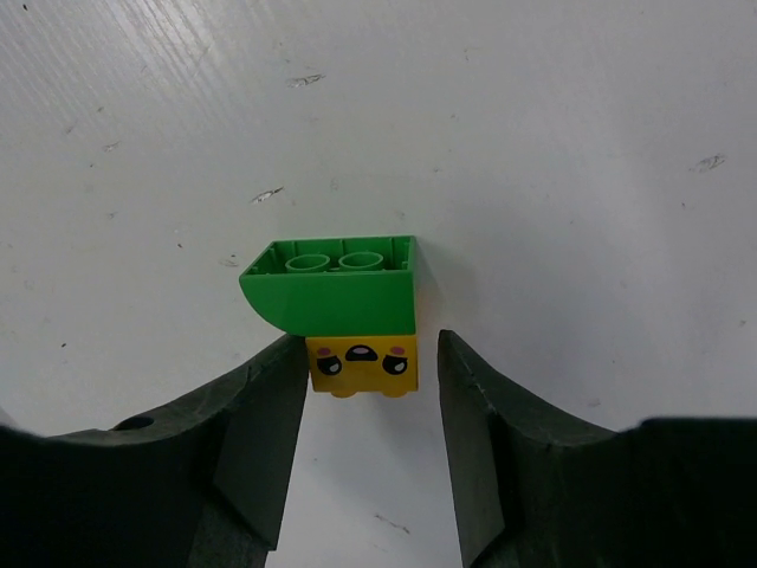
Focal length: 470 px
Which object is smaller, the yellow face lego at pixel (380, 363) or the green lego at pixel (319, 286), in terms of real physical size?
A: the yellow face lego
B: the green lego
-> A
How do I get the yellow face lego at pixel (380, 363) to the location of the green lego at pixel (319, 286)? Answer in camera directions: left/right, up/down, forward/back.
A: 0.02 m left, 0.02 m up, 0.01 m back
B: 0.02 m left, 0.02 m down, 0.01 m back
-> A
